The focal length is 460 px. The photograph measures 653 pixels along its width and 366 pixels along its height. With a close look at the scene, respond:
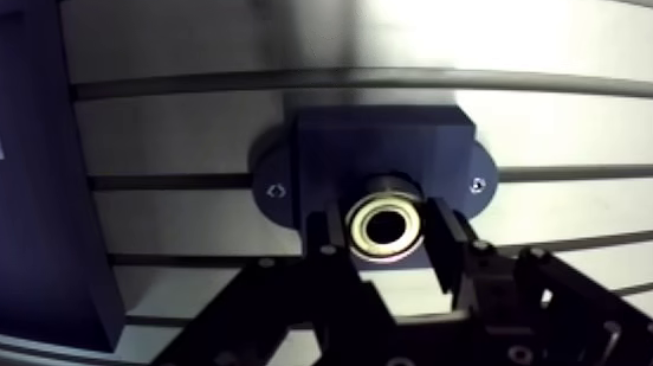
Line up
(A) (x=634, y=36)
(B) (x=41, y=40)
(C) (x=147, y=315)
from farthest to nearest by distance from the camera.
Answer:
(C) (x=147, y=315) → (A) (x=634, y=36) → (B) (x=41, y=40)

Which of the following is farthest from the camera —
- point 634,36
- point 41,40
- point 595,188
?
point 595,188

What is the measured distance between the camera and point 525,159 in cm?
21.9

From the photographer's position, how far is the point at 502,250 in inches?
9.83

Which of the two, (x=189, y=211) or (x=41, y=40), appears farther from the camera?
(x=189, y=211)

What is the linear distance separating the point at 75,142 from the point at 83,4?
68 millimetres

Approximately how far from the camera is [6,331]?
232 millimetres

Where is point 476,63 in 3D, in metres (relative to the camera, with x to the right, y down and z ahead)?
(0.068, -0.054, 0.194)

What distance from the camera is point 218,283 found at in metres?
0.250

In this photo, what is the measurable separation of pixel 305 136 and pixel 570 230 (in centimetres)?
17.3

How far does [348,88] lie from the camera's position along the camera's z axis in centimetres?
19.8

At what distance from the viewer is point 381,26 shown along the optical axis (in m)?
0.185

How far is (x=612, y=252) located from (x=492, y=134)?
136 mm

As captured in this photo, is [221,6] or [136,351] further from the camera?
[136,351]

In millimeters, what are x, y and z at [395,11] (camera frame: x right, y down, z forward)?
(30, -73, 182)

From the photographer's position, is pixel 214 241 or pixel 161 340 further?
pixel 161 340

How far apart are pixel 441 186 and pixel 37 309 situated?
258mm

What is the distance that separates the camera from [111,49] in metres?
0.182

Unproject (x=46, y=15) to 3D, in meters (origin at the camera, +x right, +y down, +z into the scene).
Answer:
(-0.120, -0.072, 0.158)

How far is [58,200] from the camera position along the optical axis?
213 mm

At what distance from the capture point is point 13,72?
6.98 inches

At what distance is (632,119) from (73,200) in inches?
11.74

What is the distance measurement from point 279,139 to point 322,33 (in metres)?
0.053
